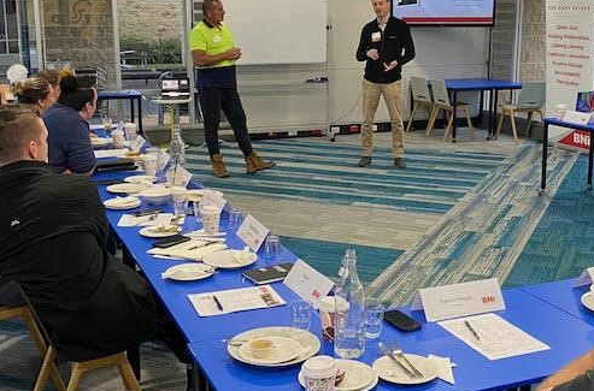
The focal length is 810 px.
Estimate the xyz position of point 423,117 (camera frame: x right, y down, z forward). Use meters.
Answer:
(1.73, -1.07, 11.08)

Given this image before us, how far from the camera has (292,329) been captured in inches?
90.5

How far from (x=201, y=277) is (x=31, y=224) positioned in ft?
1.91

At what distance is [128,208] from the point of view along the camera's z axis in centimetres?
389

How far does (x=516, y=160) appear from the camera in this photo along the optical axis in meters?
8.73

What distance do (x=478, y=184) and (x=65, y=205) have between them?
5456 millimetres

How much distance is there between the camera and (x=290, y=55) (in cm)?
1001

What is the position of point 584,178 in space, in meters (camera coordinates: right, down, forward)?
(2.78, -0.16, 7.75)

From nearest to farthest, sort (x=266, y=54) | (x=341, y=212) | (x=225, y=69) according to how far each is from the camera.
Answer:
1. (x=341, y=212)
2. (x=225, y=69)
3. (x=266, y=54)

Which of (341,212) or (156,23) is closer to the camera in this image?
(341,212)

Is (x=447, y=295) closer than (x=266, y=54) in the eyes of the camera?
Yes

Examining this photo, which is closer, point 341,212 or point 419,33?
point 341,212

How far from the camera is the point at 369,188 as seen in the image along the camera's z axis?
24.3 ft

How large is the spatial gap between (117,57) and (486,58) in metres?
4.98

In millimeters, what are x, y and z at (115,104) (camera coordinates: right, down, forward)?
(-2213, -1112, 10061)

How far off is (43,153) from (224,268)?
2.50 ft

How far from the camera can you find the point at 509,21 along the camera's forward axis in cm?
1097

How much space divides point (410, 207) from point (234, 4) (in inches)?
163

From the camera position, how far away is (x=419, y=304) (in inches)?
97.4

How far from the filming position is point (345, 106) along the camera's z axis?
10.7 metres

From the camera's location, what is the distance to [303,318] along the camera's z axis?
2370 millimetres

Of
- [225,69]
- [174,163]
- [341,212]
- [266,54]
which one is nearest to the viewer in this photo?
[174,163]

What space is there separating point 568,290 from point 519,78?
8.71 m
